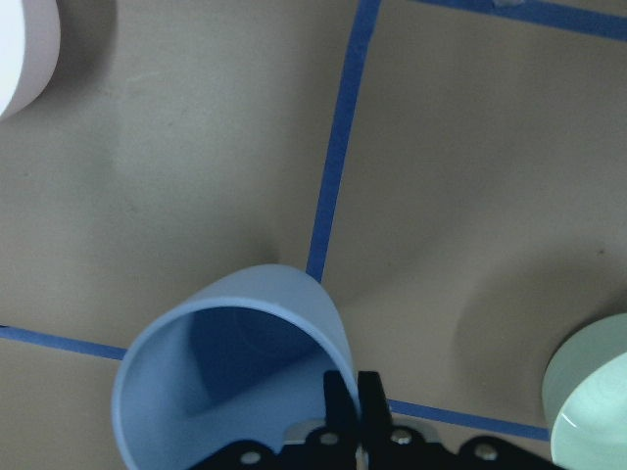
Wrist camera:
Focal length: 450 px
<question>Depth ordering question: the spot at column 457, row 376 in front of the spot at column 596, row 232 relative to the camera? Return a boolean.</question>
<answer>False</answer>
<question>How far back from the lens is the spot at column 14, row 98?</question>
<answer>~20 centimeters.</answer>
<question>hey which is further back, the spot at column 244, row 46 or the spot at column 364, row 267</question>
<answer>The spot at column 364, row 267.</answer>
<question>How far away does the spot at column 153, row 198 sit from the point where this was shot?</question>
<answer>~26 centimeters.</answer>
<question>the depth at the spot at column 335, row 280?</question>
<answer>~27 centimeters.</answer>
